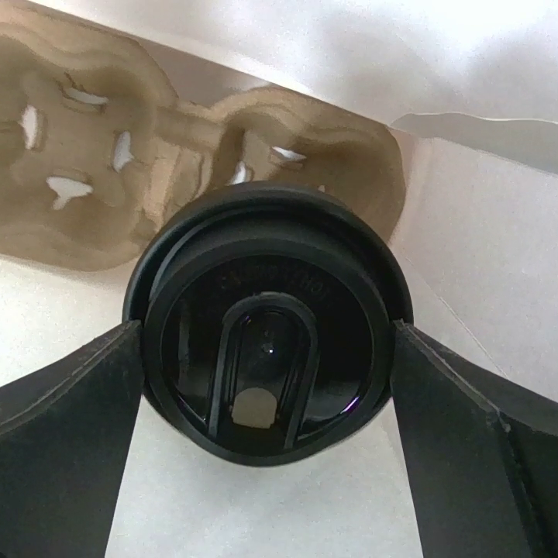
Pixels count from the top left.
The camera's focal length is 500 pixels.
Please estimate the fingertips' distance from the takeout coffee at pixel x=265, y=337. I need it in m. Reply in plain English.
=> Straight-line range from the fingertips to the takeout coffee at pixel x=265, y=337: 0.004 meters.
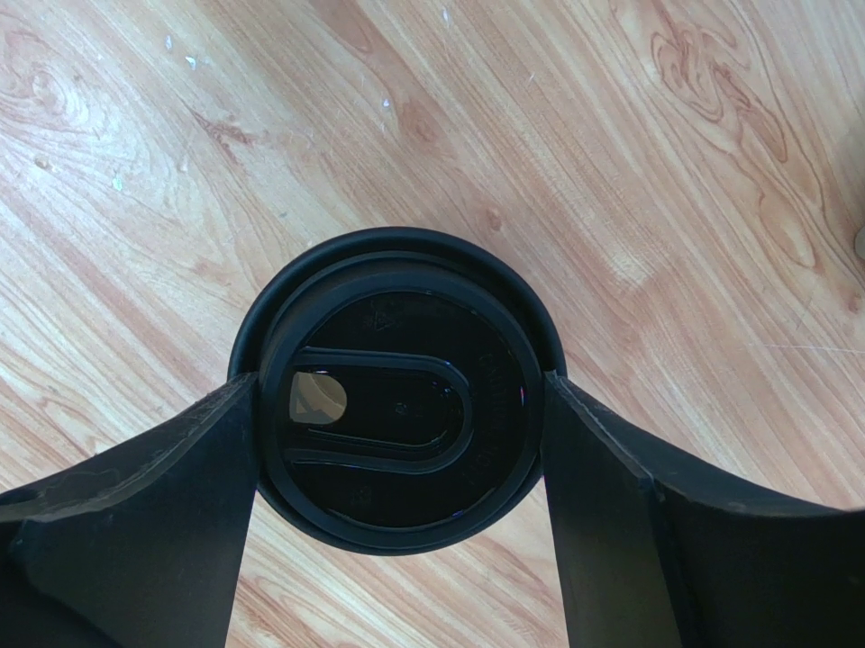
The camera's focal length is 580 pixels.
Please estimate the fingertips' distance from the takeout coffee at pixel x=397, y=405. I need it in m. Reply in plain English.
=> Straight-line range from the fingertips to the takeout coffee at pixel x=397, y=405: 0.007 meters.
